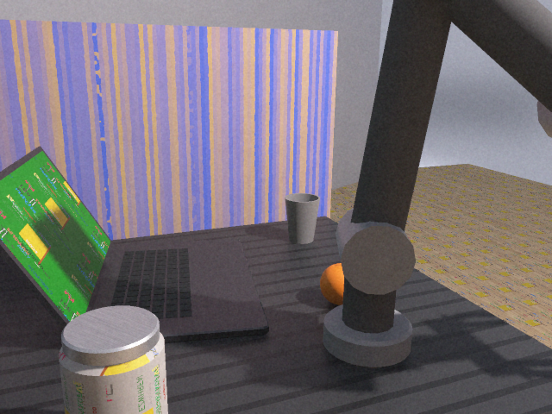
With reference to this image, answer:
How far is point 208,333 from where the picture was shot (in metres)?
0.67

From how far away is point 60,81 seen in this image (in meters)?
0.93

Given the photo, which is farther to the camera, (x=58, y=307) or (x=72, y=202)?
(x=72, y=202)

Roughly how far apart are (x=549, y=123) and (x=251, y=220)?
2.324 ft

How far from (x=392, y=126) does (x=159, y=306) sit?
40.4cm

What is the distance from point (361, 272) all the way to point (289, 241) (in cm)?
45.0

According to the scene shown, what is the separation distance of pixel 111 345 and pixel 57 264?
1.064ft

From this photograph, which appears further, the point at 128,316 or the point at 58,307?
the point at 58,307

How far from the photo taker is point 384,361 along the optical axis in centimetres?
61.3

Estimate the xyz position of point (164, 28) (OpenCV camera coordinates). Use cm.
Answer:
(-20.6, -32.8, 96.9)

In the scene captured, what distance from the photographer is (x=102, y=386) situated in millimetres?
418

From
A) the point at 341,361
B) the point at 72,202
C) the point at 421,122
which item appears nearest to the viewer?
the point at 421,122

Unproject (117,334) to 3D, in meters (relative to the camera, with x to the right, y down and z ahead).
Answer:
(-0.132, 0.106, 0.439)

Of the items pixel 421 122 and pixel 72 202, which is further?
pixel 72 202

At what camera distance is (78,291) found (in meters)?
0.71

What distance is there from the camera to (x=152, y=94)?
99.1 centimetres

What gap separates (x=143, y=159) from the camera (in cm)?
101.6

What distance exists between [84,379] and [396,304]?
0.49 meters

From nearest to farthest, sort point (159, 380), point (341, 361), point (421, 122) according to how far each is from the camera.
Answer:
1. point (159, 380)
2. point (421, 122)
3. point (341, 361)

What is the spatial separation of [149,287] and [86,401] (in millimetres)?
374

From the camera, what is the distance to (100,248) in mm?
892

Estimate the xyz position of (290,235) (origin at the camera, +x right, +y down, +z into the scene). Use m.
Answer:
(0.028, 0.055, 1.033)

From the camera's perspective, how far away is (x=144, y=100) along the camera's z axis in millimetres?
989
